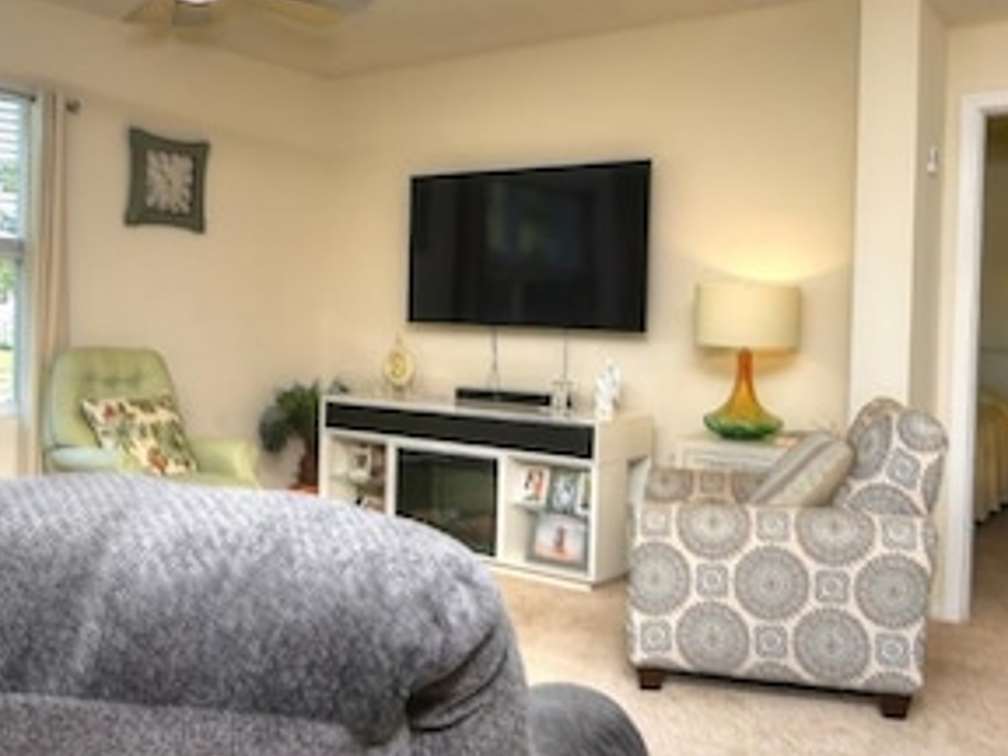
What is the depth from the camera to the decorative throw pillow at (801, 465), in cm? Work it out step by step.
Edge pixels: (749, 502), (846, 437)
True span across the line of sight ≈ 35.2 cm
Span in the image = √((846 - 749)² + (502 - 437)²) = 117 px
Focal length ≈ 1030 px
Depth = focal length · true span / span in the image = 1030 · 35.2 / 117 = 309.9 cm
